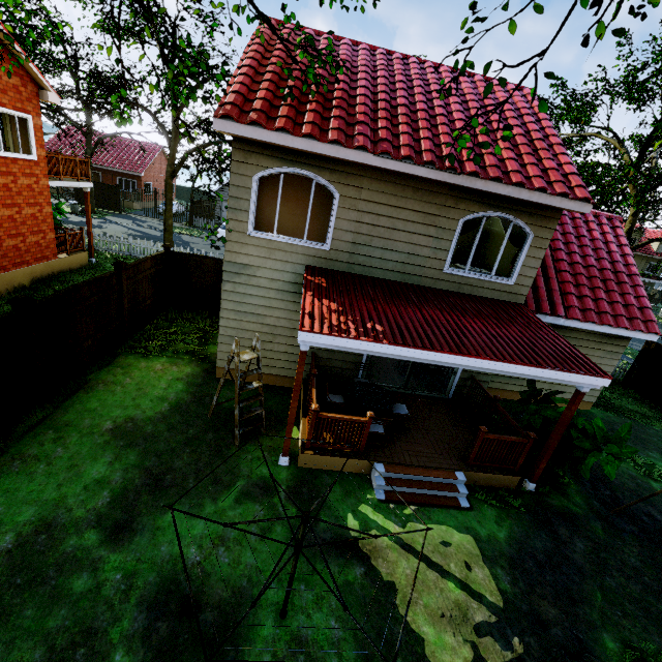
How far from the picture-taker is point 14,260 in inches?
462

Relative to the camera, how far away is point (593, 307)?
33.5ft

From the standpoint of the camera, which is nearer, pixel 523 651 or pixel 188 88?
pixel 523 651

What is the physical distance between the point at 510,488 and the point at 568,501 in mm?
1348

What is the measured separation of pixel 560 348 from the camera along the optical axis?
23.1 feet

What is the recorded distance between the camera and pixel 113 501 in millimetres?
5504

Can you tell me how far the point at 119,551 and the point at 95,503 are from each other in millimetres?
1047

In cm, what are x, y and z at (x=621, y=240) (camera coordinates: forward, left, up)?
(1177, -1031, 322)

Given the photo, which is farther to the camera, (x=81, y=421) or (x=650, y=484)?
(x=650, y=484)

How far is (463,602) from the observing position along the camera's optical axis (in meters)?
5.09

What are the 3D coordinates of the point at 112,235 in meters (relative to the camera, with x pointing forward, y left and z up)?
(23.88, 15.78, 6.90)

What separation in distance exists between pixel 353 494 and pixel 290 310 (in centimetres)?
464

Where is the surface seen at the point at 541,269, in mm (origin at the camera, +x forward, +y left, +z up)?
(10664, -6782, 1983)

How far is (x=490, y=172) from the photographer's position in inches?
290

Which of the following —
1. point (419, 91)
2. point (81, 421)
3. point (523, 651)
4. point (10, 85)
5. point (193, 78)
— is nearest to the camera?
point (523, 651)

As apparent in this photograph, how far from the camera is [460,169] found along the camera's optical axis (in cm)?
730

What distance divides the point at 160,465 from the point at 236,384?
79.9 inches

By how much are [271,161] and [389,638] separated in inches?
343

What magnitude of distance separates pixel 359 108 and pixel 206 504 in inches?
349

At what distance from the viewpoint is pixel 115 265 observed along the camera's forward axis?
355 inches

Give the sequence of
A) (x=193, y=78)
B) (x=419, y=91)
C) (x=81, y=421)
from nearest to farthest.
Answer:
(x=193, y=78), (x=81, y=421), (x=419, y=91)

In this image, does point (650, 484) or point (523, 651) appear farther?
point (650, 484)

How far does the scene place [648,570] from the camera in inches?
247
